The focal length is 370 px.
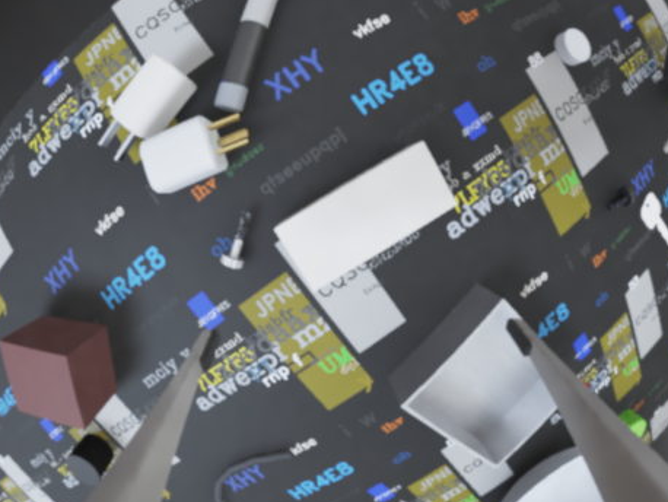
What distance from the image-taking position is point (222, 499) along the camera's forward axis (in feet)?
0.70

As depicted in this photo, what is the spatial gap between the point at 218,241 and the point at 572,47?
0.24 metres

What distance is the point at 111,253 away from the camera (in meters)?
0.18

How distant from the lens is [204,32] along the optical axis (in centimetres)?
16.5

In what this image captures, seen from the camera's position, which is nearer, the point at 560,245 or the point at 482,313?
the point at 482,313

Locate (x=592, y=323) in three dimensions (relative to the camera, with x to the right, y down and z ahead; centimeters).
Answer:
(18.6, 5.3, 21.5)

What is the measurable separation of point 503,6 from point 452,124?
9.1 centimetres

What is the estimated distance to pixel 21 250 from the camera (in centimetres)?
17.5

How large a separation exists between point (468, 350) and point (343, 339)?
7.7cm

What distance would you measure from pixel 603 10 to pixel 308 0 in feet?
0.71

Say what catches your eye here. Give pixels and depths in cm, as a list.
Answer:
- block (365, 215): 16.6 cm
- bolt (237, 244): 17.8 cm
- marker (250, 37): 15.5 cm
- charger (188, 152): 14.9 cm
- plug (149, 102): 14.2 cm
- tray (474, 381): 20.9 cm

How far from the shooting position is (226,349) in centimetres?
19.6

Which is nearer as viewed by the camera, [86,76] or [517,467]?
[86,76]

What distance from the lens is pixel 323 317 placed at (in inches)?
7.75

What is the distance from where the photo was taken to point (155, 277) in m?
0.19

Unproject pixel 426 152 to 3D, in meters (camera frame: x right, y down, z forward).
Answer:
(0.043, -0.046, 0.163)

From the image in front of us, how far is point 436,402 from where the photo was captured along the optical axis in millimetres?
209
